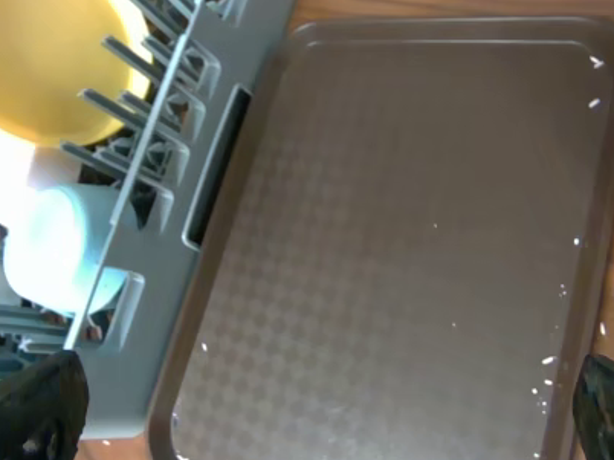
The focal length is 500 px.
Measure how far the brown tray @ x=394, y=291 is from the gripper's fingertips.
268 millimeters.
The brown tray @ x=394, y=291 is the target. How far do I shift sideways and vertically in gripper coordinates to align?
Right 49 millimeters, down 127 millimeters.
